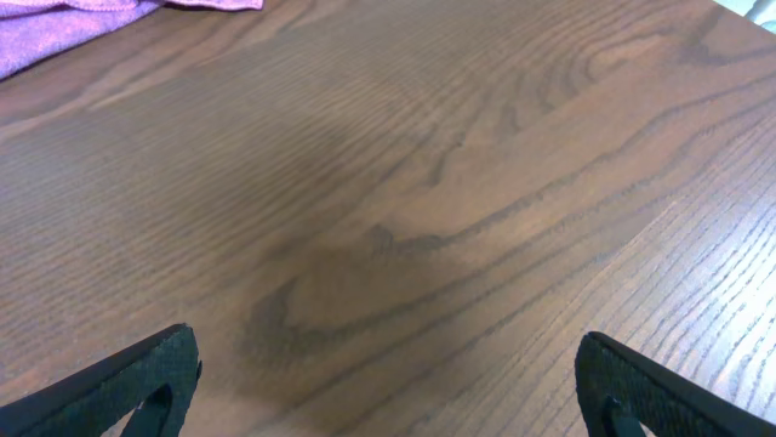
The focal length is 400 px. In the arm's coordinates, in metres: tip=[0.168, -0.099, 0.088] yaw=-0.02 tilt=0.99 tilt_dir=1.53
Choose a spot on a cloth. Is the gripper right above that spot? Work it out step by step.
Cloth: at (46, 26)
Spot straight below the gripper: (378, 407)
Gap right in the image: about -0.234 m
Gap up in the image: about 0.231 m
Image right, in the arm's axes = (cos(yaw), sin(yaw)) = (cos(-0.02), sin(-0.02)) = (1.000, -0.020)
Image up, in the arm's axes = (-sin(yaw), cos(yaw)) = (0.020, 1.000)
Move = gap right * image right + gap up * image up = -0.234 * (1.000, -0.020) + 0.231 * (0.020, 1.000) = (-0.229, 0.236) m
Target = tip + move = (0.168, -0.099) + (-0.229, 0.236) = (-0.061, 0.137) m
Distance to move = sqrt((-0.229)^2 + 0.236^2) = 0.329 m
Lined up (within 0.02 m)? 0.329 >= 0.02, so no
